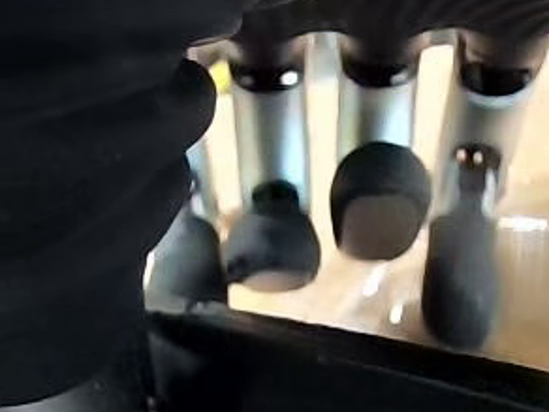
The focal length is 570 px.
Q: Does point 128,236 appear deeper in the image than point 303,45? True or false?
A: False
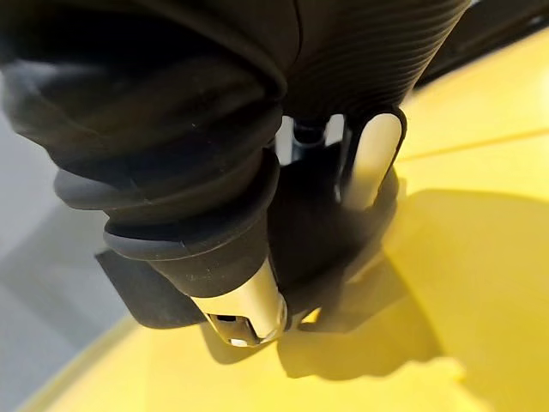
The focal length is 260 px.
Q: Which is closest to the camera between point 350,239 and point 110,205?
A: Point 110,205
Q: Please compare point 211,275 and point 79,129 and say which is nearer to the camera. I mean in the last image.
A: Point 79,129
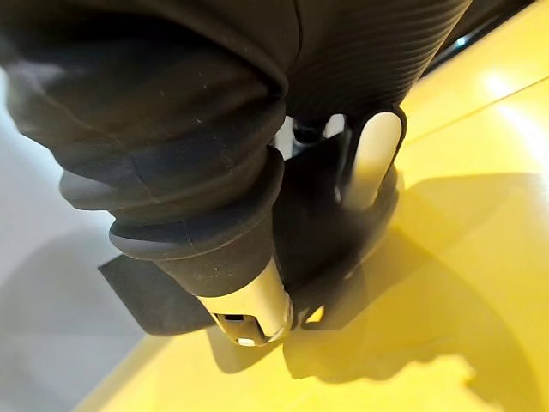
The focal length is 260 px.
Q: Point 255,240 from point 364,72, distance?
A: Approx. 53 mm
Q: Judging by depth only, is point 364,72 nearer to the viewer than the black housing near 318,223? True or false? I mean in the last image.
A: True
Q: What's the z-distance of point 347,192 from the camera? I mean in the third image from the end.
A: Approx. 113 mm
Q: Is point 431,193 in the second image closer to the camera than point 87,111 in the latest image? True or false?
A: False
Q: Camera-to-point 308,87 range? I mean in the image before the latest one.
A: Approx. 72 mm
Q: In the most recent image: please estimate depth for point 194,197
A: Approx. 61 mm
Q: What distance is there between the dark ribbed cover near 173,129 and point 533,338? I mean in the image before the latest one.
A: Approx. 104 mm
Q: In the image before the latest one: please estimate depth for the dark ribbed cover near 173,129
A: Approx. 50 mm
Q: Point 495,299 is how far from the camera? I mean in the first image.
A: Approx. 120 mm
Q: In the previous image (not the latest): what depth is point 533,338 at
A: Approx. 67 mm
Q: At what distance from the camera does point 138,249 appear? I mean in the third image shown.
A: Approx. 65 mm
